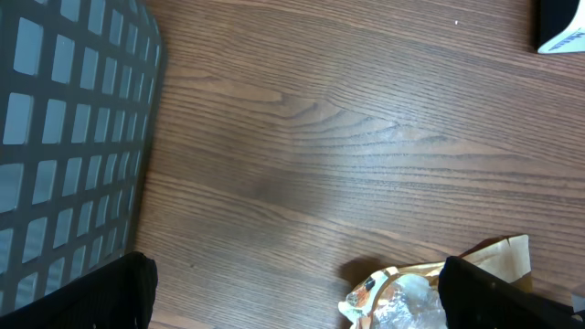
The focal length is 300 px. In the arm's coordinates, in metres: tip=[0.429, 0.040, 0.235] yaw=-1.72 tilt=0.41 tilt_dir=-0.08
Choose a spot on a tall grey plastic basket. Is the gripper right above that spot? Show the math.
Tall grey plastic basket: pixel (82, 48)
Spot straight below the gripper: (298, 185)
Offset right in the image ≈ -0.139 m
Offset up in the image ≈ 0.102 m
Image right, in the arm's axes = (cos(yaw), sin(yaw)) = (cos(-1.72), sin(-1.72)) = (-0.149, -0.989)
Image up, in the arm's axes = (-sin(yaw), cos(yaw)) = (0.989, -0.149)
Move = offset right × image right + offset up × image up = -0.139 × (-0.149, -0.989) + 0.102 × (0.989, -0.149) = (0.122, 0.122) m
Target = tip + move = (0.429, 0.040) + (0.122, 0.122) = (0.551, 0.162) m
Length of the move = √(0.122² + 0.122²) = 0.173 m
Lined up (within 0.02 m)? 0.173 ≥ 0.02, so no
